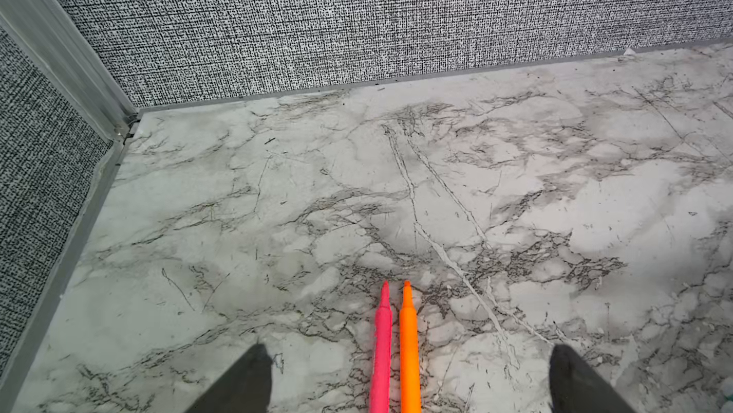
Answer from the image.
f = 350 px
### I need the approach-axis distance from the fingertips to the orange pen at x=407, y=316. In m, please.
0.15 metres

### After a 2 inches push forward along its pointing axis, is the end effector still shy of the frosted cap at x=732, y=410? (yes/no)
yes

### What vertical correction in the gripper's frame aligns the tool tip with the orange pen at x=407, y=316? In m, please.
down 0.16 metres

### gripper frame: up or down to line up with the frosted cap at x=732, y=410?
down

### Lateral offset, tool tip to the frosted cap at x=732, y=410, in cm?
right 25 centimetres

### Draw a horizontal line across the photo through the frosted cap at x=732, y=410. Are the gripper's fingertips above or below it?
above

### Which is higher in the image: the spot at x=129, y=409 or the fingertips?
the fingertips

